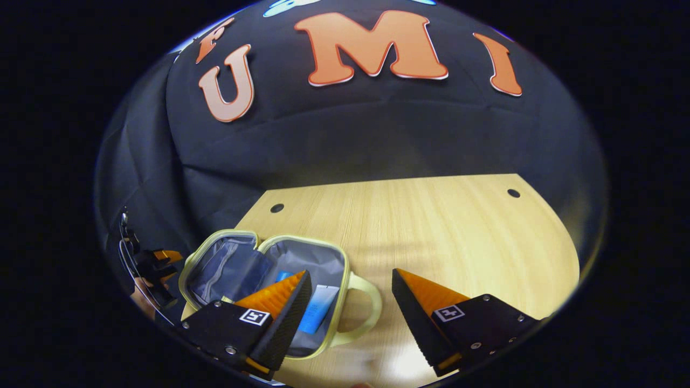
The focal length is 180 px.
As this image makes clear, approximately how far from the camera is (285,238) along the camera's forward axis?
380mm

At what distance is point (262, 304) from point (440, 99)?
537 mm

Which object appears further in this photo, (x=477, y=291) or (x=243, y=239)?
(x=243, y=239)

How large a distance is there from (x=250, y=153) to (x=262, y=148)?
0.066m

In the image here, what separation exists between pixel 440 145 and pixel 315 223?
0.460 metres

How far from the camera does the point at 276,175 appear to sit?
613 millimetres

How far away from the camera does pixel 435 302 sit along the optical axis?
81mm

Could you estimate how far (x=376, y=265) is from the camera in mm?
344

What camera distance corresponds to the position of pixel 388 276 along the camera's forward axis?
0.315 m

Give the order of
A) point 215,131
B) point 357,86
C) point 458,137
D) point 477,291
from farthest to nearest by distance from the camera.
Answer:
point 215,131
point 458,137
point 357,86
point 477,291

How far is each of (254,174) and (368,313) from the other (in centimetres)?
65.4

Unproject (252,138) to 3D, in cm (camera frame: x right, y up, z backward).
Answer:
(-32.1, 23.1, -48.2)

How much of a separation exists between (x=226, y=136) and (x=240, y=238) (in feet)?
1.370

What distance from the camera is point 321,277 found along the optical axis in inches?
13.01

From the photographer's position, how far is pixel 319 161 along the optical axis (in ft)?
1.795

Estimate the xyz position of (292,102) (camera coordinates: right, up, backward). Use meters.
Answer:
(-0.153, 0.301, -0.388)

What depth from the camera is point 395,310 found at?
0.246 metres

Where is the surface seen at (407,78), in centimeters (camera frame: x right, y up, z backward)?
(14.5, 33.4, -30.3)

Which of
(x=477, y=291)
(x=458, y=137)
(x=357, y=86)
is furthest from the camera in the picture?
(x=458, y=137)

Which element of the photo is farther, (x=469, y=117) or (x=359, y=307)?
(x=469, y=117)

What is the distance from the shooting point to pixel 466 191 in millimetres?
481

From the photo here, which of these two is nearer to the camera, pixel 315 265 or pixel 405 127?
pixel 315 265

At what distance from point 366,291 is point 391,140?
1.427ft
